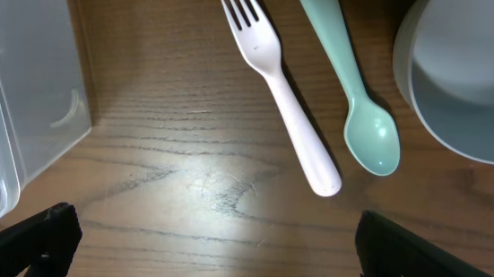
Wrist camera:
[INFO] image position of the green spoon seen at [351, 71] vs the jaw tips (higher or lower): higher
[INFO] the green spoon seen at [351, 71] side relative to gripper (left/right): right
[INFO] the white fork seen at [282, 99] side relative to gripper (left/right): right
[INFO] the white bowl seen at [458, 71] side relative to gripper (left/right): right
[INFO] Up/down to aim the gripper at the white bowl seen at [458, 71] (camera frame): up
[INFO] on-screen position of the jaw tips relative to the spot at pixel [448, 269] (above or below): above
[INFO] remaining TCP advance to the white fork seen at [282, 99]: 12 cm
